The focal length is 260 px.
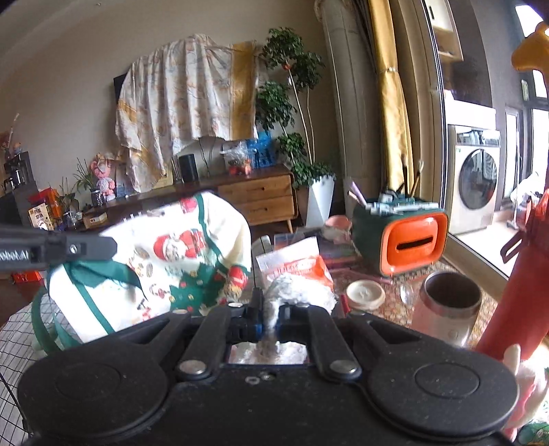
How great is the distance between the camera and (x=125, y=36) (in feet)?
4.56

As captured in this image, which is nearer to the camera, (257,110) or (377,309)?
(377,309)

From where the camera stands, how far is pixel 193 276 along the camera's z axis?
8.29 inches

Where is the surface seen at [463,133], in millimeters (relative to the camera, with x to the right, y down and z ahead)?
(1335, -686, 1285)

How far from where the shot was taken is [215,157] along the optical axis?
1.94 meters

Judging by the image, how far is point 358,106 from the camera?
4.746 feet

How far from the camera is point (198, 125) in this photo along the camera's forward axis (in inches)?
66.86

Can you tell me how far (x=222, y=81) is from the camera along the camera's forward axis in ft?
5.28

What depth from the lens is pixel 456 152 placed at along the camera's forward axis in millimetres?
1316

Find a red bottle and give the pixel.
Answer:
(521, 274)

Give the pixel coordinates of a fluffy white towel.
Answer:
(302, 291)

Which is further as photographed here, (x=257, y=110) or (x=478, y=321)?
(x=257, y=110)

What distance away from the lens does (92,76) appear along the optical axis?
1.49 meters

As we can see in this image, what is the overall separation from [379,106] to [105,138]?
6.926 ft

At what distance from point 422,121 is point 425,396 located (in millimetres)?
1683

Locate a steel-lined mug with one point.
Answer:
(446, 302)

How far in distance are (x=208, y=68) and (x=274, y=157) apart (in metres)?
0.87

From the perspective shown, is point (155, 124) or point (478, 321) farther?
point (155, 124)

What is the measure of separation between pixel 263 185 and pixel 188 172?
0.62 metres

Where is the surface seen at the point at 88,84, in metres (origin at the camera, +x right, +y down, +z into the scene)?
(-1.583, -1.289, 1.510)
